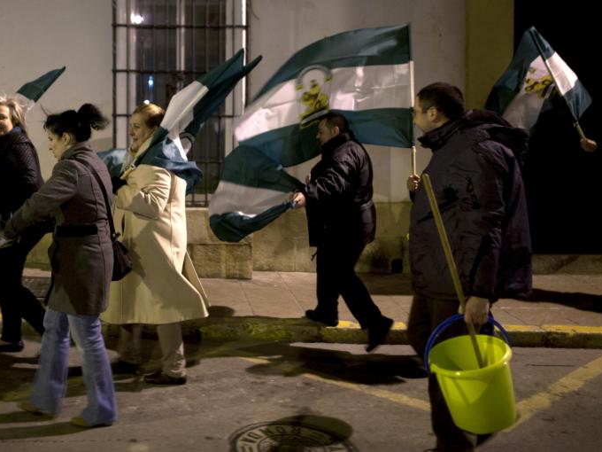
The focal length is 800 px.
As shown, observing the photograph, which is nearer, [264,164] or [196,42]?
[264,164]

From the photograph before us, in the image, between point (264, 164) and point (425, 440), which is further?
point (264, 164)

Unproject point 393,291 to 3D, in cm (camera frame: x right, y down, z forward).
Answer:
(93, 65, 809)

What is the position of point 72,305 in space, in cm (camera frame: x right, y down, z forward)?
(-120, 41, 416)

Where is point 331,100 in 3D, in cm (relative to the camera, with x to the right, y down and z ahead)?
(23, -95, 609)

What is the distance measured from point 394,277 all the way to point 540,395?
3723 millimetres

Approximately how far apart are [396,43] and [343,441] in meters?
3.07

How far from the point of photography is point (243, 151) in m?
6.09

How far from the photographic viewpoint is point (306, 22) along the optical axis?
8.94m

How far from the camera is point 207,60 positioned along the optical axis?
9.08 metres

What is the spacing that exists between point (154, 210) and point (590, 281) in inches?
230

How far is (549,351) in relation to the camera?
252 inches

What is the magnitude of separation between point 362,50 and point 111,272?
2.74 m

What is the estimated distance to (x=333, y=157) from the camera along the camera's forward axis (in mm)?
5849

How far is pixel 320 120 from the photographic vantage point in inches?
238

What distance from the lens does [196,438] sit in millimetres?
4185

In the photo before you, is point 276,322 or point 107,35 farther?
point 107,35

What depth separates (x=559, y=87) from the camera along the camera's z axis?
6.75 meters

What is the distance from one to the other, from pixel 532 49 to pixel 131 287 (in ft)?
13.5

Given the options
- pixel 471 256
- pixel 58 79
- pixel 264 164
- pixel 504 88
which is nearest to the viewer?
pixel 471 256

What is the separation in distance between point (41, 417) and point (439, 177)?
255 centimetres

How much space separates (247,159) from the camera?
6.09 metres

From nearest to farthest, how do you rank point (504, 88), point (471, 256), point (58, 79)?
point (471, 256)
point (504, 88)
point (58, 79)
